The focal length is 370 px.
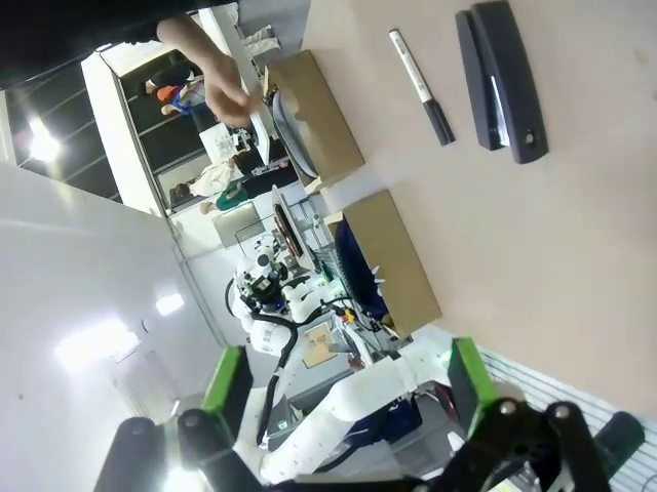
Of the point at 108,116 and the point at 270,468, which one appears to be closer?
the point at 270,468

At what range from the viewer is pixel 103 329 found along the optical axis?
2.622 metres

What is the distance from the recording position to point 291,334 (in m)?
1.031

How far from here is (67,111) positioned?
465.2 centimetres

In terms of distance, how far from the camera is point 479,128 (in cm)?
27.0

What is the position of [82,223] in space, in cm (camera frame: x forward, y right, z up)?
(305.5, -240.1, 28.3)

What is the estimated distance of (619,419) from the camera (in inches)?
15.89

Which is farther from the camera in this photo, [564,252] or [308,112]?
[308,112]

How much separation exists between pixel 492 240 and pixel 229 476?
0.369 metres

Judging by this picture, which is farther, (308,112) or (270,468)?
(270,468)

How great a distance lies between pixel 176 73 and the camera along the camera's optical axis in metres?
3.669

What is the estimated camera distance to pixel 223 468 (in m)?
0.082

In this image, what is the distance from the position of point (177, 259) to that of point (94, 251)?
279.6cm

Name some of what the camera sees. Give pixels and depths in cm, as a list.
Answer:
- pen (421, 72): 35.2 cm

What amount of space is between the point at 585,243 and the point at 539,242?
2.29 inches

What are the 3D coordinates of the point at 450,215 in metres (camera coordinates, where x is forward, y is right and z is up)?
(0.445, 0.152, 0.047)

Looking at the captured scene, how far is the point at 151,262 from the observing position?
4.575 meters

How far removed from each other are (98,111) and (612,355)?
663.7 cm
